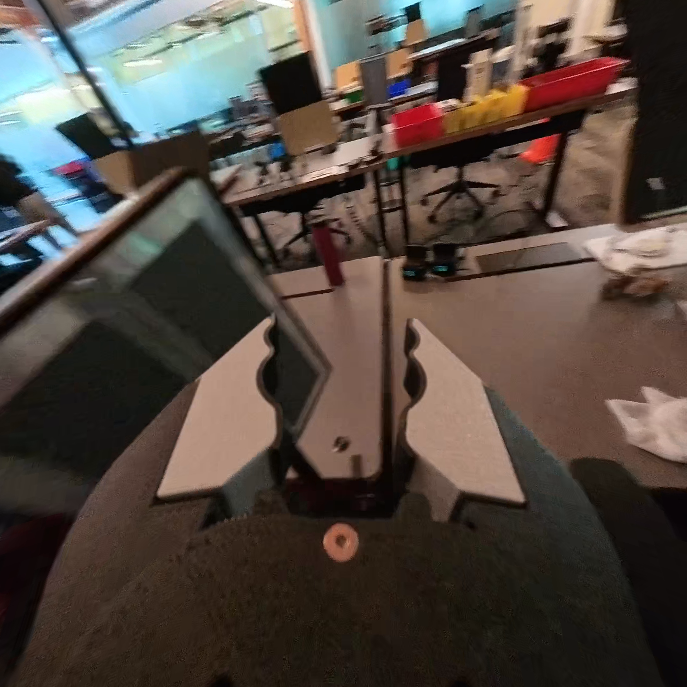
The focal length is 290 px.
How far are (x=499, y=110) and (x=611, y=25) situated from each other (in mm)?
3669

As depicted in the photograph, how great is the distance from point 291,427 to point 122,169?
254.2cm

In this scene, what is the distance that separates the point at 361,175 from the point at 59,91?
245.23 inches

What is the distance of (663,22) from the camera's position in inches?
21.20

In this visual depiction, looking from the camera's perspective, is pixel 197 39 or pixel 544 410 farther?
pixel 197 39

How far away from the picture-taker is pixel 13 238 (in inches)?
104.95

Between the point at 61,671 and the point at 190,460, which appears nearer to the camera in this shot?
the point at 61,671

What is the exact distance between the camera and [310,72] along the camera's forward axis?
4.853 feet

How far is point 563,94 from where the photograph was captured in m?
1.504

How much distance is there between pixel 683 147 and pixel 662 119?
0.071 meters

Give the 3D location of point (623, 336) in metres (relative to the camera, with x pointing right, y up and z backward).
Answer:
(0.591, 0.014, -0.609)

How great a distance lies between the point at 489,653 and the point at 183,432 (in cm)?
7.2

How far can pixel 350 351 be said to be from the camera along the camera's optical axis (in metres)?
0.737

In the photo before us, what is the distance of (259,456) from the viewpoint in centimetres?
6.8

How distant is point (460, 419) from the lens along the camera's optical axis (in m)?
0.078

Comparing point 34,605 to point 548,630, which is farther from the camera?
point 34,605

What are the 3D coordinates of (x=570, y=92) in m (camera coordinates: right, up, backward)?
(1.175, 1.302, -1.497)

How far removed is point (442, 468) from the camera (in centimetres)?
6.6

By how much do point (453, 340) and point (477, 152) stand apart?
1.619 m

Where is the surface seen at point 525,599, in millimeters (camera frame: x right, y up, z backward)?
(28, -39, -44)

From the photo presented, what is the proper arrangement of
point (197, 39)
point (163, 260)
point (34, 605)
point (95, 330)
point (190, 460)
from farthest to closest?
point (197, 39) > point (34, 605) > point (163, 260) > point (95, 330) > point (190, 460)

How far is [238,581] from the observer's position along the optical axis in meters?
0.045

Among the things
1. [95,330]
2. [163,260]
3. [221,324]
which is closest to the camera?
[95,330]
